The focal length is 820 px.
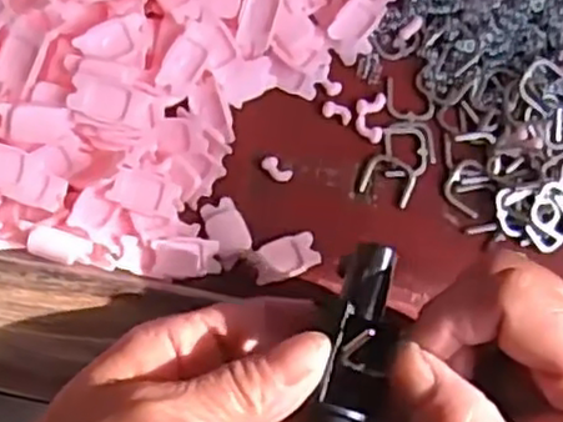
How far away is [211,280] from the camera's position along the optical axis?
0.940 feet

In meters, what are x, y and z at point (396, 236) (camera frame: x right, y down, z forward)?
(0.042, 0.009, 0.301)

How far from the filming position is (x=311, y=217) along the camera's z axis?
0.299 metres

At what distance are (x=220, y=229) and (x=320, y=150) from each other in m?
0.048

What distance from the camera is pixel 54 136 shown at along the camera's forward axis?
10.69 inches

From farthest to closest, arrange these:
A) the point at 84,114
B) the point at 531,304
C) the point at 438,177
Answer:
the point at 438,177 > the point at 84,114 > the point at 531,304

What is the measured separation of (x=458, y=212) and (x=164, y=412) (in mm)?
146

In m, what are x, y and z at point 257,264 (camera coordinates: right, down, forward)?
(-0.008, 0.019, 0.291)

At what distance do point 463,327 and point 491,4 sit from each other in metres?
0.146

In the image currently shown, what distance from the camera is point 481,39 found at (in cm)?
31.1

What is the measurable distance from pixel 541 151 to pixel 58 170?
0.576 feet

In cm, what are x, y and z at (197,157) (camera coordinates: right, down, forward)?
(-3.0, -1.9, 29.3)

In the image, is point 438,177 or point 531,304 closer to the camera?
point 531,304

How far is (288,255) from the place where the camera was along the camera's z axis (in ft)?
0.961

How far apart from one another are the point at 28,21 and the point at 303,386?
14.8 cm

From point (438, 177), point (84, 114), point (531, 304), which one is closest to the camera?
point (531, 304)

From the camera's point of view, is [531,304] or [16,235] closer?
[531,304]

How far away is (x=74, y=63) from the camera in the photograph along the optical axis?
272 millimetres

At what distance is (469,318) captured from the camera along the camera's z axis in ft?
0.715

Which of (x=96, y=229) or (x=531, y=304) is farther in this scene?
(x=96, y=229)

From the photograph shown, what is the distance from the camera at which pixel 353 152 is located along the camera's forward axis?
0.305 m

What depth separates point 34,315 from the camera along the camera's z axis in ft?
0.878
